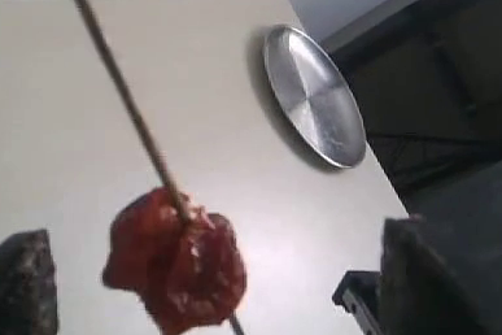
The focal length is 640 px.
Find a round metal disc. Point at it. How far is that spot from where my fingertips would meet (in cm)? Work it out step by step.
Where the fingertips would meet: at (215, 270), depth ≈ 12.0 cm
Round metal disc: at (314, 96), depth ≈ 82.2 cm
Forward = object depth - fingertip depth = 82.2 - 12.0 = 70.2 cm
Right of the fingertips ≈ 13.7 cm
Down from the fingertips ≈ -3.6 cm
Straight-line distance = √(forward² + right² + down²) = √(70.2² + 13.7² + (-3.6)²) = 71.6 cm
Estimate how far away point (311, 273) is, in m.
0.63
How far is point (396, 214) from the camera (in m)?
0.83
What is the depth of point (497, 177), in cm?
216.0
